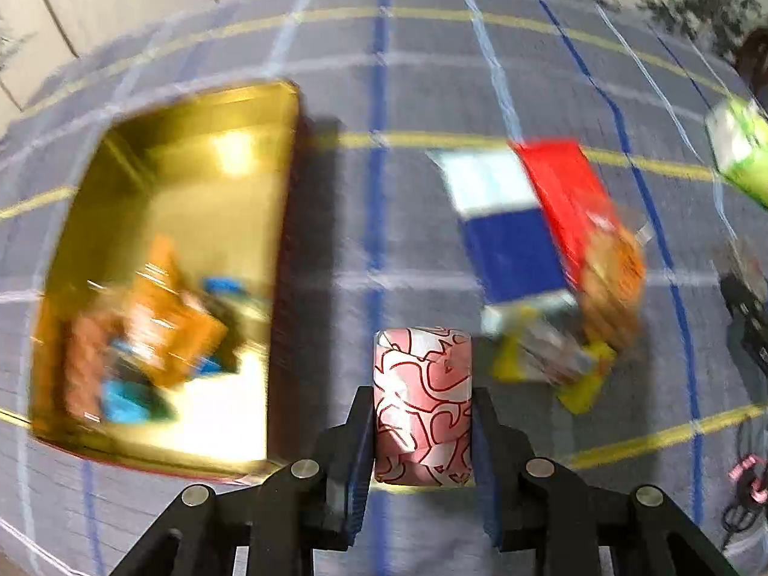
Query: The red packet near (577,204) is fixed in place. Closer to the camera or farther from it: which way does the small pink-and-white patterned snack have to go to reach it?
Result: farther
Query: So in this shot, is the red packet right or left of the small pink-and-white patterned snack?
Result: right
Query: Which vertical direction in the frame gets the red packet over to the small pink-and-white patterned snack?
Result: down
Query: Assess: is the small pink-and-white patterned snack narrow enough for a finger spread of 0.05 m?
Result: Yes.
